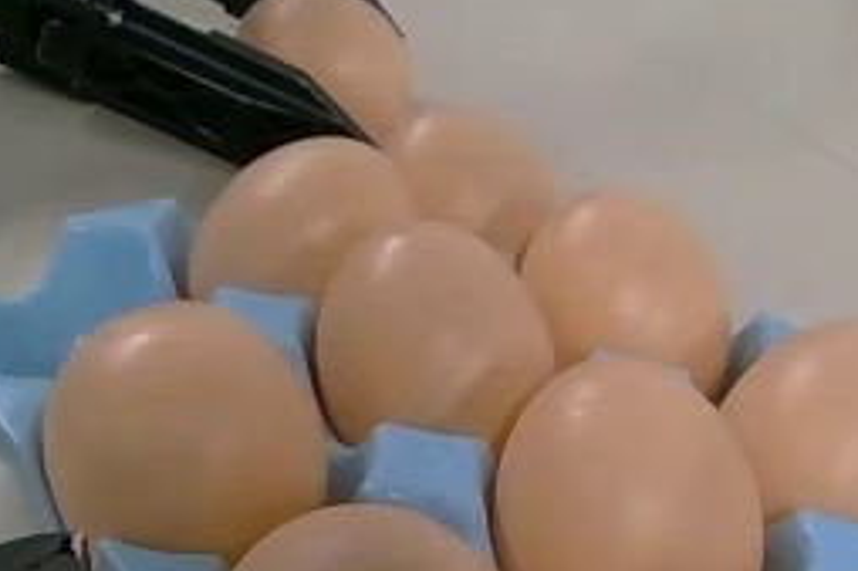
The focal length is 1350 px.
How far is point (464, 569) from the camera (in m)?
0.175
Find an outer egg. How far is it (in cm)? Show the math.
Position in the image: (180, 427)
Edge pixels: (45, 429), (322, 429)
Size in the image = 322 − 45 = 277 px
Real size ≈ 4.0 cm
Distance from the camera = focal length × real size / size in the image = 1350 × 4.0 / 277 = 19.5 cm
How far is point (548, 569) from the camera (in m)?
0.195
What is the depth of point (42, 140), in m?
0.336
